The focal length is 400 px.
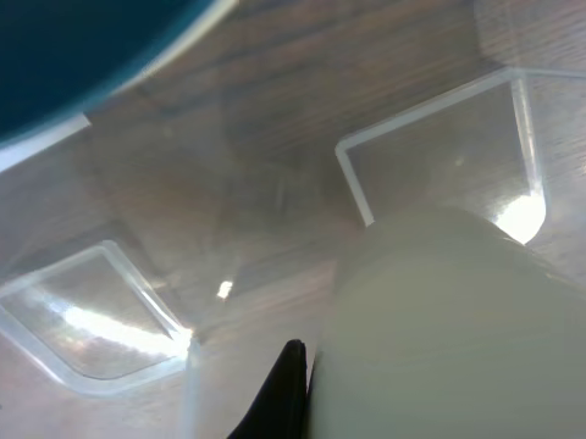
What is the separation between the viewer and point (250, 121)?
14.7 cm

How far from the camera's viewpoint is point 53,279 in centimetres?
18.1

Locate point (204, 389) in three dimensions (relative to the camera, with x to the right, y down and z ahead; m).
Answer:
(-0.048, 0.092, 0.217)

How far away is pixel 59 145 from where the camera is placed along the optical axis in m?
0.15

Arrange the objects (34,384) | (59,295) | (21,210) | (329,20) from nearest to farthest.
(329,20) → (21,210) → (59,295) → (34,384)

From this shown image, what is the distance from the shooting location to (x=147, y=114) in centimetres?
14.6

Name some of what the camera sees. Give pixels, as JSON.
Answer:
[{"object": "cup", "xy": [477, 329]}]

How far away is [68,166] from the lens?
156 millimetres

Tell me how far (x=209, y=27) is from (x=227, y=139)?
0.04 metres

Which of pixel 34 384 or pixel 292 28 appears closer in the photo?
pixel 292 28

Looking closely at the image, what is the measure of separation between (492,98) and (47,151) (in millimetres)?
166

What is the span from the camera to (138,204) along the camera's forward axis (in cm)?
16.3

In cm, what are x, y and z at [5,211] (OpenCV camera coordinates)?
(-11.5, -0.3, 16.5)

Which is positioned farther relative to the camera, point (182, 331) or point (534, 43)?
point (182, 331)

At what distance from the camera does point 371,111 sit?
0.14 meters

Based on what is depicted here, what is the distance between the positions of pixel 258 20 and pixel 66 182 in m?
0.10

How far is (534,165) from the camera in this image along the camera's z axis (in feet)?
0.50

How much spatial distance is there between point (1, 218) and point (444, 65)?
18.2cm
